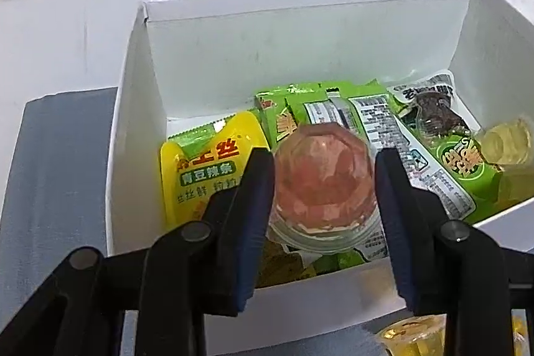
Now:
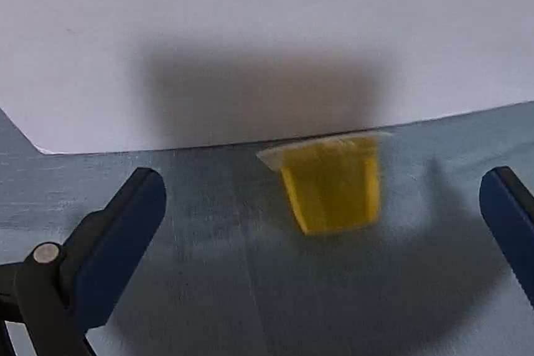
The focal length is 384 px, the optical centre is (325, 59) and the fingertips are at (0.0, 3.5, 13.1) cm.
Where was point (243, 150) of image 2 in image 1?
[350, 332]
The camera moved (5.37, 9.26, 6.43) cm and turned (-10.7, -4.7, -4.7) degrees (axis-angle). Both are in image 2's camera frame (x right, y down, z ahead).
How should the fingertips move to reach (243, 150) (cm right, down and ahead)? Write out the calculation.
In image 1: (350, 332)
Lens distortion: noticeable, but triangulation still works here
Without the rotation = (350, 332) rotated by (10.7, 4.7, 4.7) degrees = (360, 239)
Shift in x = 360 − 243 = 117 px
Pixels from centre = 360 − 325 = 35 px
Depth = (focal length × move right − pixels from centre × move ahead) ÷ shift = (384 × 5.37 − 35 × 6.43) ÷ 117 = (2062.08 − 225.05) ÷ 117 = 1837.03 ÷ 117 = 15.7 cm
Right of the camera ≈ -3.5 cm
Down from the camera ≈ 3.9 cm
Offset = (right, down, depth) − fingertips = (-3.5, 3.9, 15.7) − (0.0, 3.5, 13.1) = (-3.5, 0.4, 2.6) cm
Between the fingers? no
